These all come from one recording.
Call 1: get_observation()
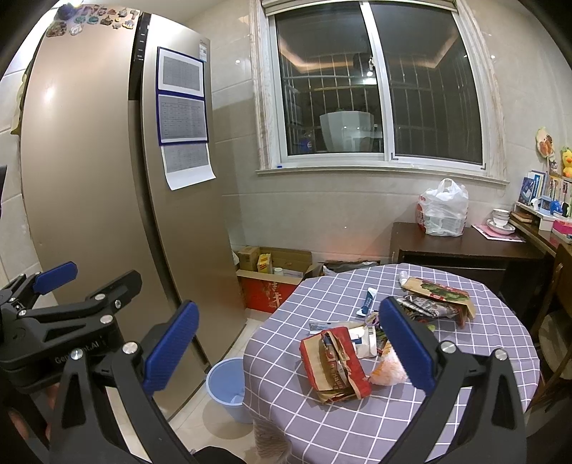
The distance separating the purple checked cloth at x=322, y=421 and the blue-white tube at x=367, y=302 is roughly 0.277 metres.
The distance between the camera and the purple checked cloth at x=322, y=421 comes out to 0.215 metres.
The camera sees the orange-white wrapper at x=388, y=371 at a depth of 0.239 metres.
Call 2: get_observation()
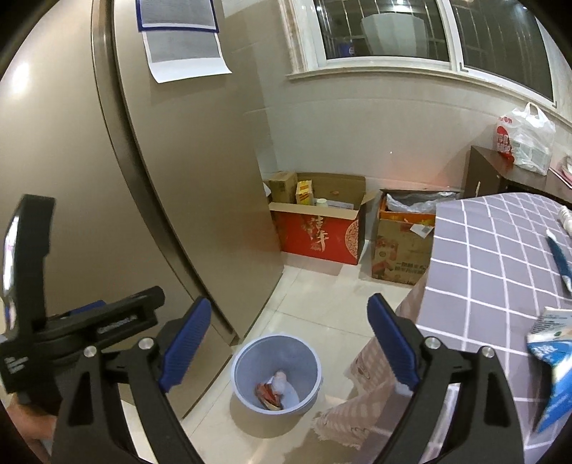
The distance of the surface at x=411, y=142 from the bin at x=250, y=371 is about 1.117 metres.
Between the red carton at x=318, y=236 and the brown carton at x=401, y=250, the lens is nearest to the brown carton.
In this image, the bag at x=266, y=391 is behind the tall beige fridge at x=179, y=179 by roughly 0.113 metres.
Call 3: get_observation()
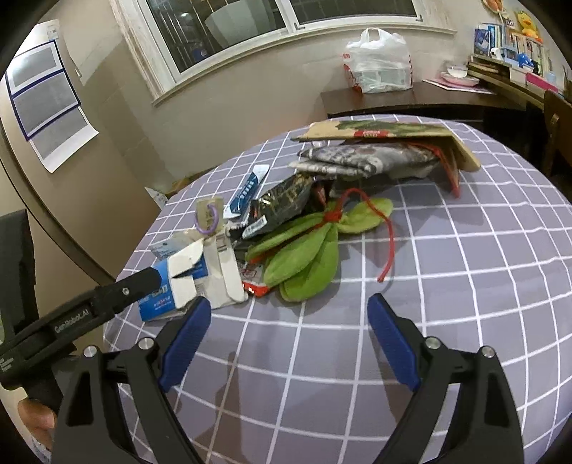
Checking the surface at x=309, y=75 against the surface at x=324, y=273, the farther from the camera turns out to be the surface at x=309, y=75.
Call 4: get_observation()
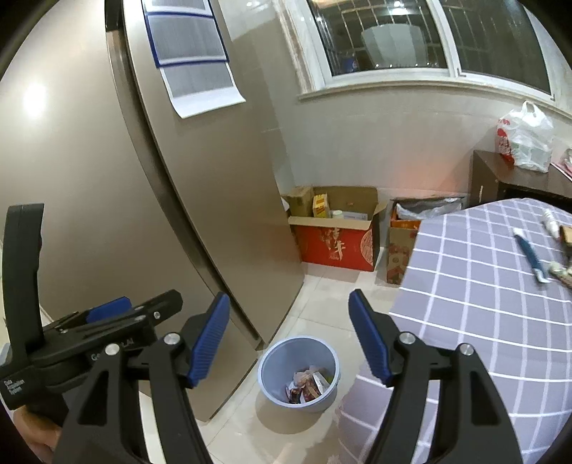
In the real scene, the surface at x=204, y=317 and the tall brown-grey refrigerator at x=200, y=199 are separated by 0.568 metres, point to point.
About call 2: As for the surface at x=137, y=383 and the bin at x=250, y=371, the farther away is the bin at x=250, y=371.
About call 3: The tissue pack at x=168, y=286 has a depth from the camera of 0.158 metres.
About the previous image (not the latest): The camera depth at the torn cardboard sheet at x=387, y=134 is 0.149 metres.
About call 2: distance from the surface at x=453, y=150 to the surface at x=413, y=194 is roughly 0.315 metres
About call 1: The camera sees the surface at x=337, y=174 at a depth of 1.221 metres.
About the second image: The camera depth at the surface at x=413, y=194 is 0.813 metres.
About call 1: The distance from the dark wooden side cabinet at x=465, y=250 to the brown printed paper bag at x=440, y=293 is 0.613 metres.
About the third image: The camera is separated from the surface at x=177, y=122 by 0.993 metres.
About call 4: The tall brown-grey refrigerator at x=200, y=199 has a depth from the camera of 0.593 metres.
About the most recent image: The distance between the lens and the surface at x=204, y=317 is 0.088 metres.
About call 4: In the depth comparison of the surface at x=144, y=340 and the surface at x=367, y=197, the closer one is the surface at x=144, y=340.
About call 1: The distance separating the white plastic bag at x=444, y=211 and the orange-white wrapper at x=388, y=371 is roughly 0.936 metres.
